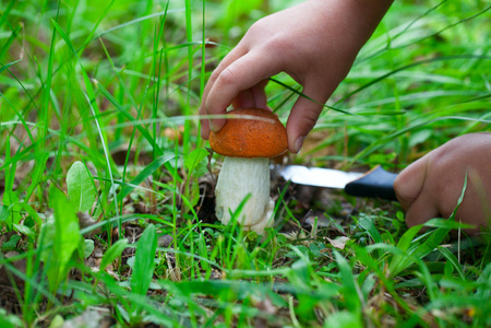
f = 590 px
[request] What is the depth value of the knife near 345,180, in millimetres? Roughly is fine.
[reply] 520 millimeters
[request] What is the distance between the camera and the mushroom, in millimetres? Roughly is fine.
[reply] 463 millimeters
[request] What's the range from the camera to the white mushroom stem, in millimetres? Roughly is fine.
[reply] 465 millimeters
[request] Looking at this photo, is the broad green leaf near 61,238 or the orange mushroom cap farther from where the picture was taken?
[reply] the orange mushroom cap
